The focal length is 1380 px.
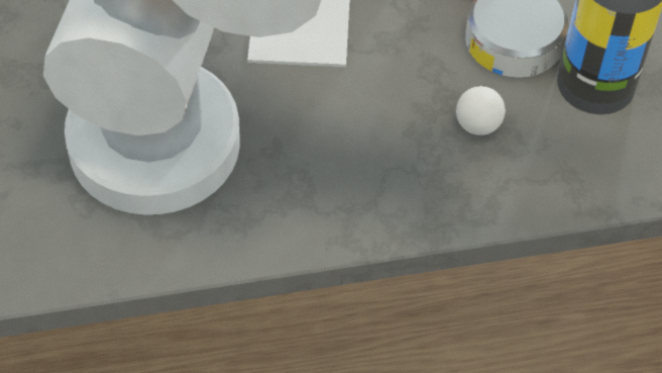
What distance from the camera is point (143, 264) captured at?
1.08 metres

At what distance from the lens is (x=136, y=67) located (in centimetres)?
96.2

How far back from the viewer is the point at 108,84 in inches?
38.79

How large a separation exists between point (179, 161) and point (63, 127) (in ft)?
0.41

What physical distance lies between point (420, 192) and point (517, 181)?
8.0 cm

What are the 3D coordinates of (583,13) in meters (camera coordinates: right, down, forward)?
(0.198, -0.136, 1.091)

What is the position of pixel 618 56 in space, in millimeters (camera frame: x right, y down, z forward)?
(228, -103, 1105)

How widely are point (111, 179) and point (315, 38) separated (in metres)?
0.24

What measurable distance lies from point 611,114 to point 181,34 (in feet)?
1.30

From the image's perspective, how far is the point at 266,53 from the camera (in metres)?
1.20

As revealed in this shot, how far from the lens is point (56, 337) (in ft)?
6.43

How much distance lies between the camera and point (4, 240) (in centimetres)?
108.6

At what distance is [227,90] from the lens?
3.723 feet

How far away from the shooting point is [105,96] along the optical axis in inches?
39.29

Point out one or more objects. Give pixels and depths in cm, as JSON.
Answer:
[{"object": "can", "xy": [516, 30], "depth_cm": 117.3}, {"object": "ball", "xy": [480, 110], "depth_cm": 112.3}]
